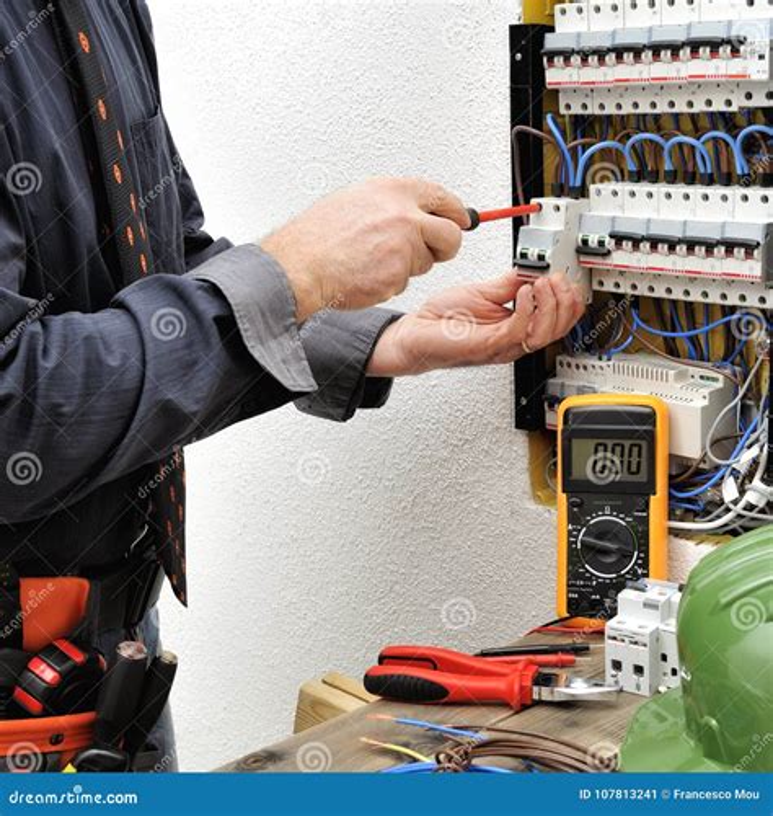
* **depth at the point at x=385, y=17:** 200.9 cm
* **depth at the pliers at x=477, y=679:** 161.2 cm
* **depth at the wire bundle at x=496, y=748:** 150.4 cm
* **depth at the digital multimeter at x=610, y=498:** 180.7 cm
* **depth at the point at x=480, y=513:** 202.4 cm
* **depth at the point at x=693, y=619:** 146.3 cm
